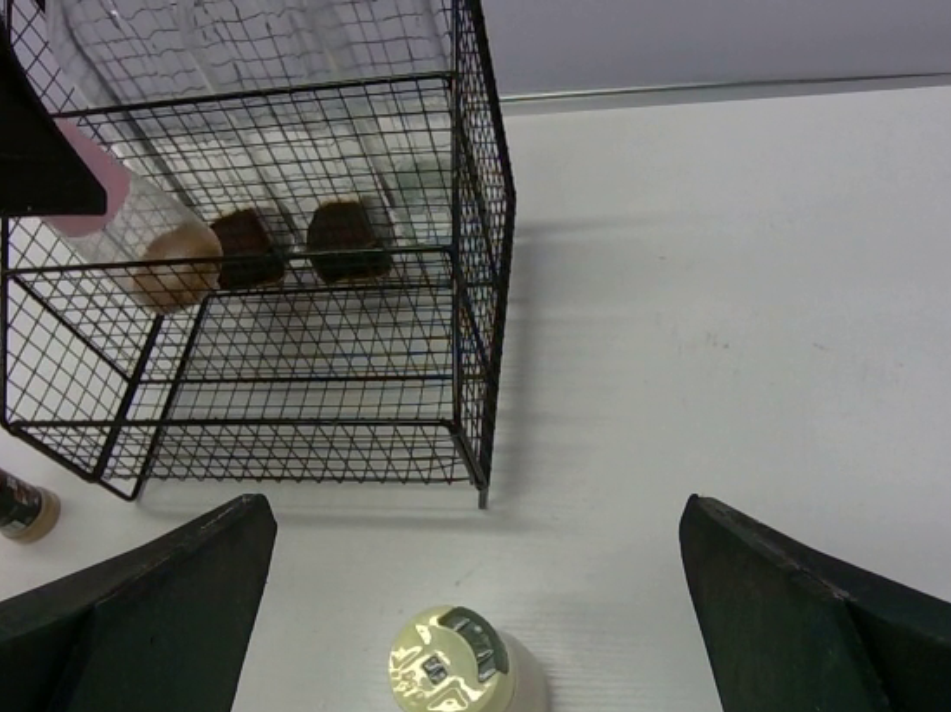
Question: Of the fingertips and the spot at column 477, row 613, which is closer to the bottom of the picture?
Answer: the spot at column 477, row 613

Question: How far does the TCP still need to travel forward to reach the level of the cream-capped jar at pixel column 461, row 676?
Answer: 14 mm

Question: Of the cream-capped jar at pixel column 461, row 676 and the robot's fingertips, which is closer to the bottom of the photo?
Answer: the cream-capped jar at pixel column 461, row 676

